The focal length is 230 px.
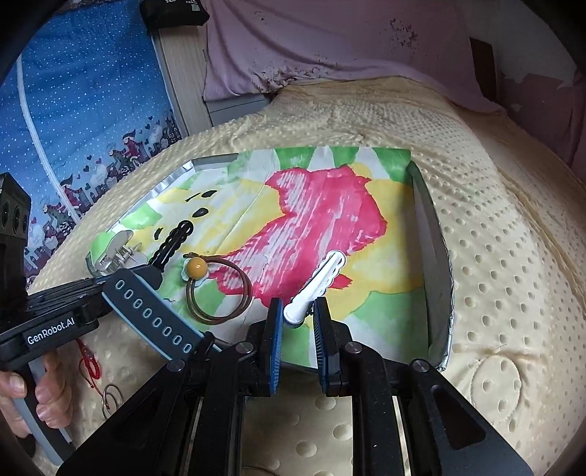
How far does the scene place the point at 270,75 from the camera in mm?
973

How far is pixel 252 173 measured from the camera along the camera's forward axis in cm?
30.7

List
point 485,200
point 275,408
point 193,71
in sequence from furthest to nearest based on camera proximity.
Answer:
point 193,71 > point 485,200 > point 275,408

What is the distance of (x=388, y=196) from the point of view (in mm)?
228

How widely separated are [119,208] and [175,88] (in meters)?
1.11

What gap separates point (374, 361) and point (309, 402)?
0.06m

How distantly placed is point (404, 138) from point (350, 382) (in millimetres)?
429

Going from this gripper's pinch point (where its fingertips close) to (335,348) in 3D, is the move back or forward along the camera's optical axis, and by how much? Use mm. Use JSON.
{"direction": "back", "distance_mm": 51}

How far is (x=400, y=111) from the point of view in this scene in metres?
0.52

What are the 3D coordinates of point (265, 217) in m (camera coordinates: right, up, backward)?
(-0.031, 0.032, -0.239)

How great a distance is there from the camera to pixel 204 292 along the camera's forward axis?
171mm

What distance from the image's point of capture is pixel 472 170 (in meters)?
0.26

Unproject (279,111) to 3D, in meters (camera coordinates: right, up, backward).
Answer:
(-0.050, 0.464, -0.674)

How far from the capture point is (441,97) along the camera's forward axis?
671mm

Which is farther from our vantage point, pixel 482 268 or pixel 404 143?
pixel 404 143

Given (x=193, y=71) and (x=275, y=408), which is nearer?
(x=275, y=408)

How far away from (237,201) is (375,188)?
0.541ft

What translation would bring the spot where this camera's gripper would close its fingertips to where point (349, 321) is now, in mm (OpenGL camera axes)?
(35, -12, -9)

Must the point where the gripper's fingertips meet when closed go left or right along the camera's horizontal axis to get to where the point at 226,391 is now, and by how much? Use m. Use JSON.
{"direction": "left", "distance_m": 0.021}

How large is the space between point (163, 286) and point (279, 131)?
1.306 feet

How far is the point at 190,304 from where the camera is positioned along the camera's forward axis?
0.528 ft

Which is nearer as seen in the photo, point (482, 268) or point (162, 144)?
point (482, 268)

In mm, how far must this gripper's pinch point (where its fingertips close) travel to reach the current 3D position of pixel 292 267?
55

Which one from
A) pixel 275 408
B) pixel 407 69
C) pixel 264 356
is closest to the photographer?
pixel 264 356

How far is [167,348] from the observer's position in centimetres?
7.6

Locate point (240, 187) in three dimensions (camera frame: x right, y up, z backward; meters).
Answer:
(-0.073, 0.080, -0.291)

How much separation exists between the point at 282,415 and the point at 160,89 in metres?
1.33
